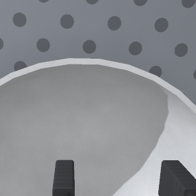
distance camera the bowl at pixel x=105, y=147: The depth of the bowl at pixel x=105, y=147 is 7.5 inches.
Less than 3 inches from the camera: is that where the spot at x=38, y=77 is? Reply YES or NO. NO
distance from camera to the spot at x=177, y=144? In this image, the depth of the spot at x=177, y=144 is roughly 6.8 inches.
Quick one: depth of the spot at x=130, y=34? The image puts the spot at x=130, y=34 at a depth of 7.0 inches.
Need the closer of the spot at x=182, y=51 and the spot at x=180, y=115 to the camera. Looking at the spot at x=182, y=51 and the spot at x=180, y=115, the camera sits closer to the spot at x=180, y=115.
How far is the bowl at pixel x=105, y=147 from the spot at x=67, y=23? The distance of the bowl at pixel x=105, y=147 from the spot at x=67, y=23 is about 3.7 inches.
